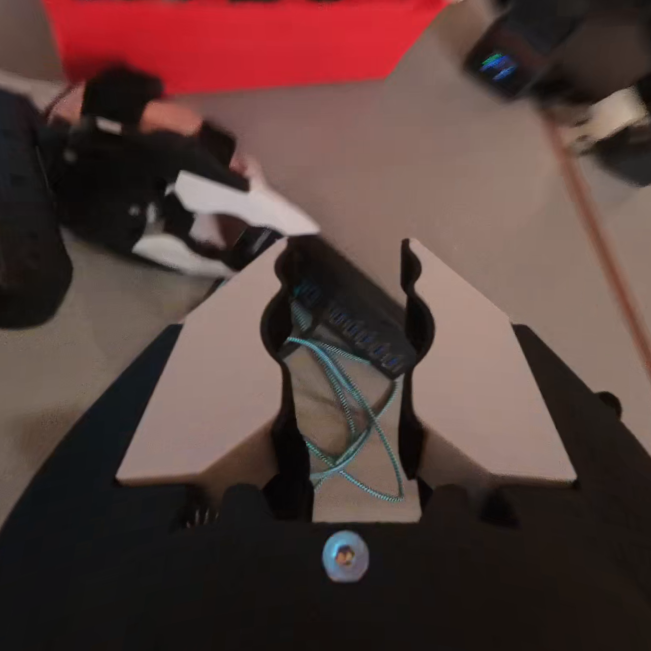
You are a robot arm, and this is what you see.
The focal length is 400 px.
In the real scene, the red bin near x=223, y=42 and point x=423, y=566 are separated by 34.2 cm, point to point.
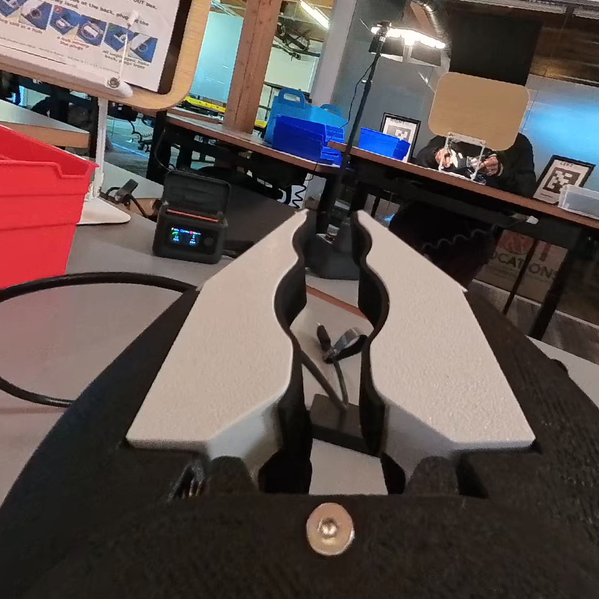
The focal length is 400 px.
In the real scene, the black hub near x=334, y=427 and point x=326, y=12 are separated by 461.2 cm, point to point.
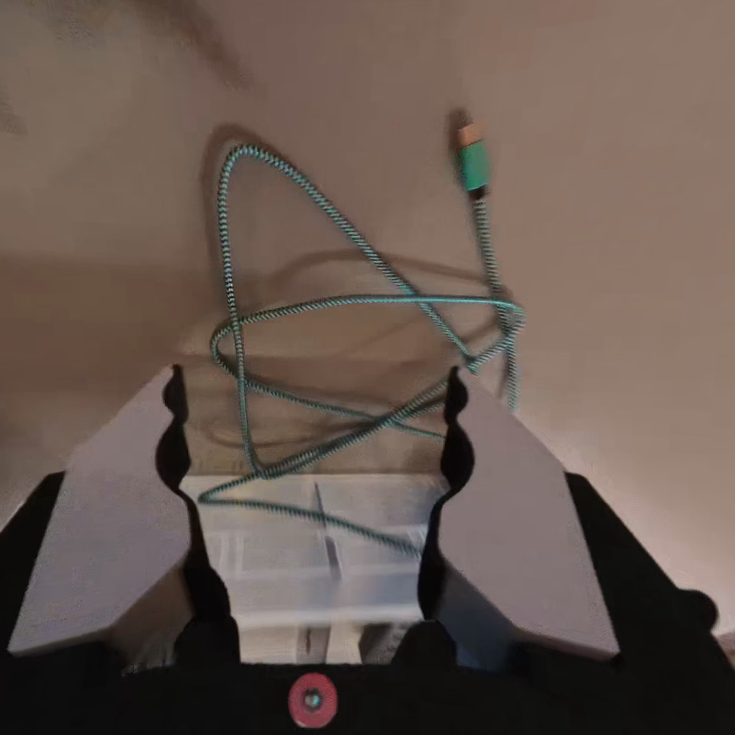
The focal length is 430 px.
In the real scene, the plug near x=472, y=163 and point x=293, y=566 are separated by 19.2 cm, point to point.
